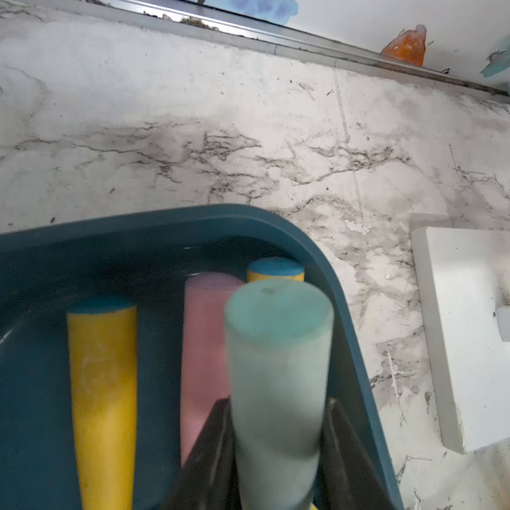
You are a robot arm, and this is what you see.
### Scanning sideways across the image, starting from which edge, right or left, would the yellow handle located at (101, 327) turn up sooner?
left

### Trimming one side off the image so that the yellow handle stays in, which side goes, the left or right?
right

